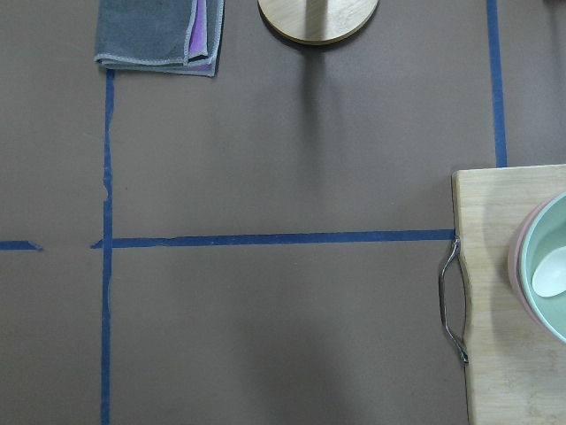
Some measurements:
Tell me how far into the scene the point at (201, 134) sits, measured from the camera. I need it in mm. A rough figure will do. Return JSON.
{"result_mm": 431}
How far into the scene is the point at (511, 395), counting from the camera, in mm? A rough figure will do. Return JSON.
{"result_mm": 367}
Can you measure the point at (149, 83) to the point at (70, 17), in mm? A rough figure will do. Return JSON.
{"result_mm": 125}
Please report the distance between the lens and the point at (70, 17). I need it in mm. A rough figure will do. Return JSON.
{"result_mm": 456}
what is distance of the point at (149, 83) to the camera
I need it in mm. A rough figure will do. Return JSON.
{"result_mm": 441}
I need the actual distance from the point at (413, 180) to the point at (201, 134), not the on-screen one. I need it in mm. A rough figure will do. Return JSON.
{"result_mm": 223}
